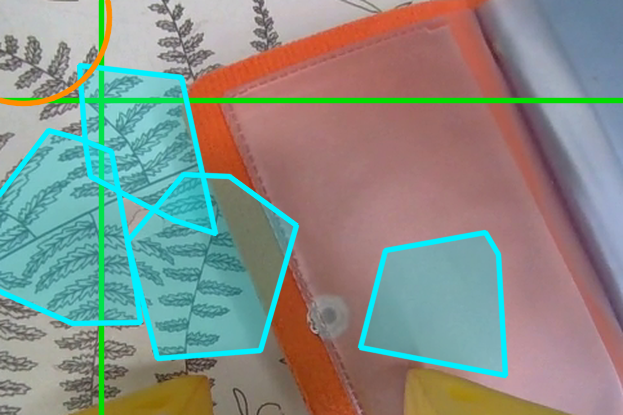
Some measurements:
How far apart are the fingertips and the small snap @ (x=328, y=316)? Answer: ~1.5cm
